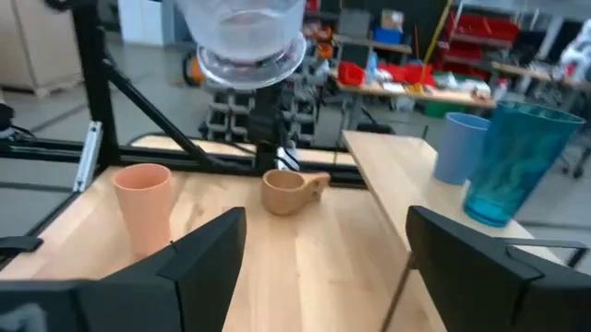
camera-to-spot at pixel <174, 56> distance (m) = 5.32
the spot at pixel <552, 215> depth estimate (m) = 2.44
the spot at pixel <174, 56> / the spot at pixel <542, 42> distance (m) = 5.51
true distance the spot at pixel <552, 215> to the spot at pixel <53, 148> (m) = 3.23
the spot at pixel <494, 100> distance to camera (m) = 2.47
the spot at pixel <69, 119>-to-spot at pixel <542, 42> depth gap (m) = 0.73
